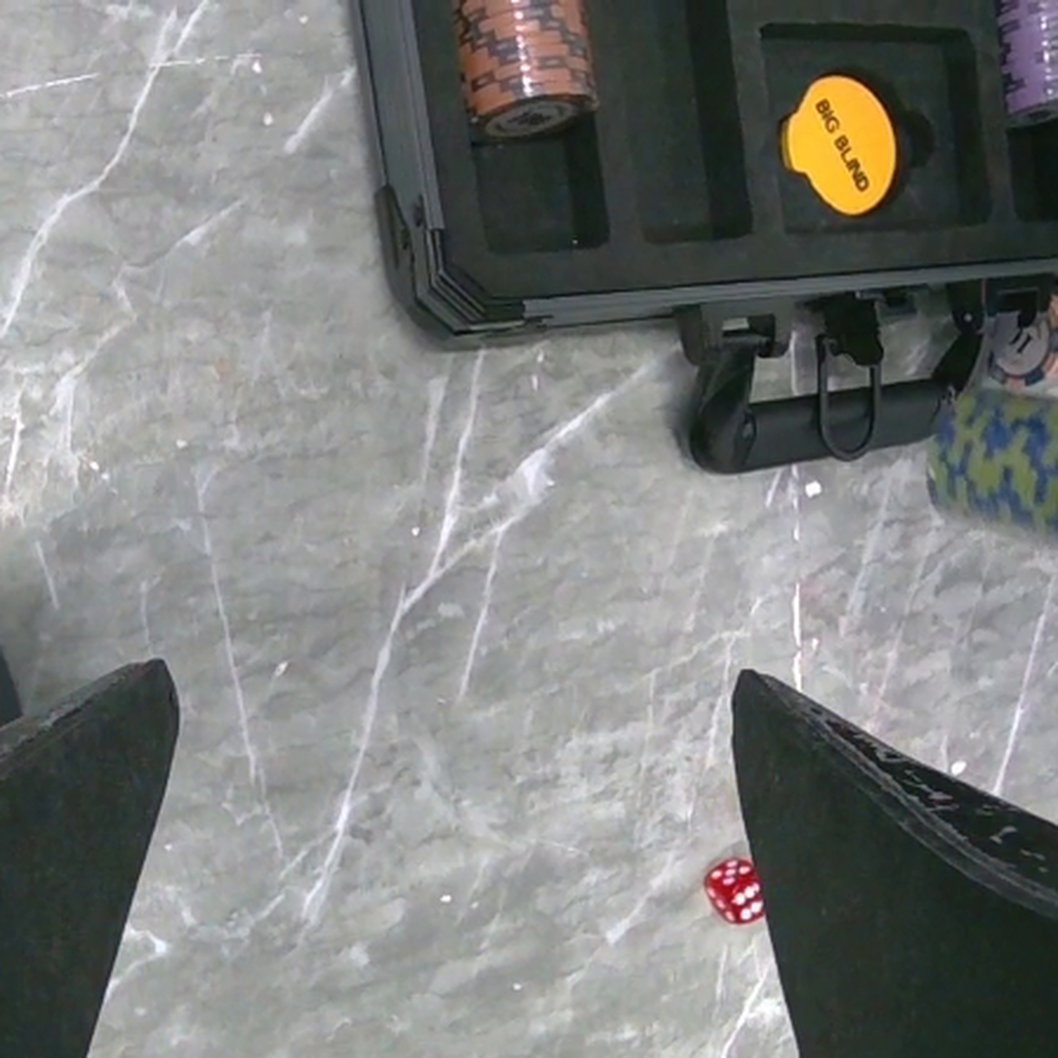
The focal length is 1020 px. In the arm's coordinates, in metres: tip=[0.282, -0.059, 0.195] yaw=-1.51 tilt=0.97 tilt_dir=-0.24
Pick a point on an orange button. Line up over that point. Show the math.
Orange button: at (840, 142)
Going straight down, the gripper lands at: (242, 635)
Gap right in the image ≈ 0.197 m
Gap up in the image ≈ 0.172 m
Image right, in the arm's axes = (cos(yaw), sin(yaw)) = (cos(-1.51), sin(-1.51)) = (0.061, -0.998)
Image up, in the arm's axes = (-sin(yaw), cos(yaw)) = (0.998, 0.061)
Move = gap right * image right + gap up * image up = 0.197 * (0.061, -0.998) + 0.172 * (0.998, 0.061) = (0.184, -0.186) m
New position = tip + move = (0.282, -0.059) + (0.184, -0.186) = (0.466, -0.245) m
Length of the move = sqrt(0.184^2 + (-0.186)^2) = 0.262 m
Lined up before moving (within 0.02 m)? 0.262 >= 0.02, so no
